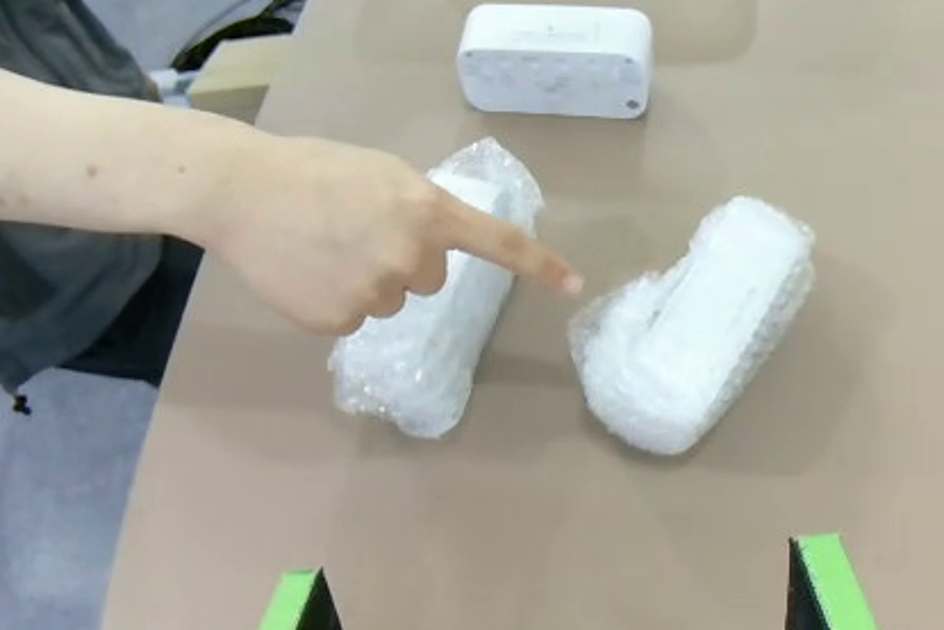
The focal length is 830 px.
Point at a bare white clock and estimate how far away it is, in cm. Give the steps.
Position in the image: (551, 57)
Edge pixels: (458, 55), (651, 65)
Size in pixels = √((651 − 458)² + (65 − 55)²) = 193 px
True size ≈ 13.5 cm
Distance from the camera = focal length × true size / size in pixels = 830 × 13.5 / 193 = 58.1 cm
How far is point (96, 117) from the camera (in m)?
0.34
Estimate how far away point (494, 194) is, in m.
0.48
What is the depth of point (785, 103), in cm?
59.1
